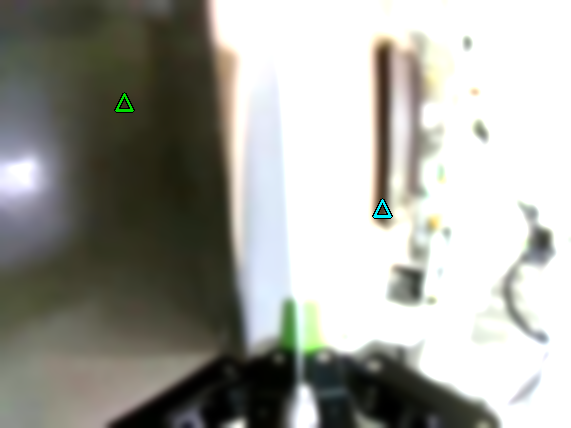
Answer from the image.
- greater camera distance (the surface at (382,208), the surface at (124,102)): the surface at (382,208)
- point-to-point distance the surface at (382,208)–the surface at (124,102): 21.6 inches
